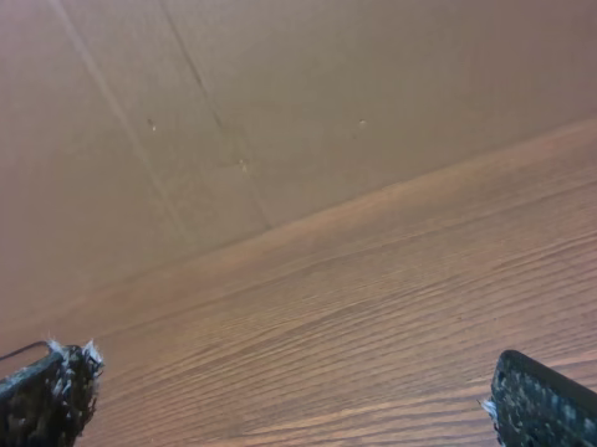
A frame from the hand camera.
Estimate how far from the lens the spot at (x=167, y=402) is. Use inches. 15.5
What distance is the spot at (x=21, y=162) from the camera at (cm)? 64.9
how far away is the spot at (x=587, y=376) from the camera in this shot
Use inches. 9.9
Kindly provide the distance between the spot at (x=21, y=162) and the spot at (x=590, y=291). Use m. 0.769
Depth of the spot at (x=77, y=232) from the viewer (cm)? 69.9
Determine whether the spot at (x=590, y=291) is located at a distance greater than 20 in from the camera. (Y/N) N
